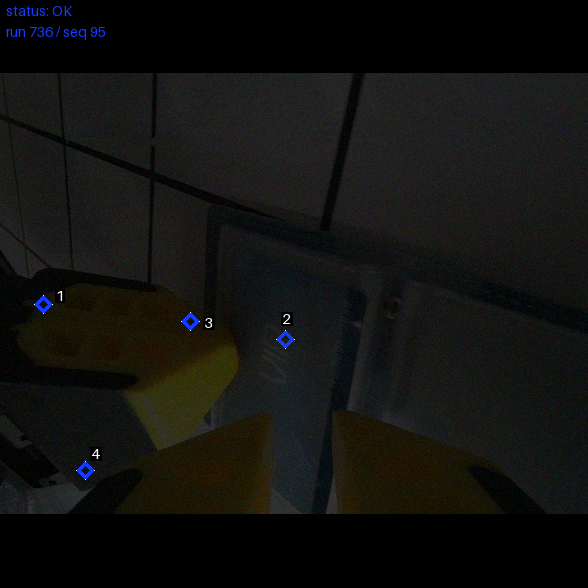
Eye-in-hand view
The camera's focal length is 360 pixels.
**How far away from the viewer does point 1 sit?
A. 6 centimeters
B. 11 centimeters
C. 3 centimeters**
B

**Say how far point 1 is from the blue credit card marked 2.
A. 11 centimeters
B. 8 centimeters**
B

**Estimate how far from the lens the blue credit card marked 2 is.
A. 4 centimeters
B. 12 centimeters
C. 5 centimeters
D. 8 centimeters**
B

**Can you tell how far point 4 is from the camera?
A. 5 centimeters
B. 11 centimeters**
B

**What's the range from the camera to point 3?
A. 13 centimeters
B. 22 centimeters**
A

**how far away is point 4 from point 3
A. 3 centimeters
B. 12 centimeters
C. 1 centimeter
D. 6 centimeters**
D

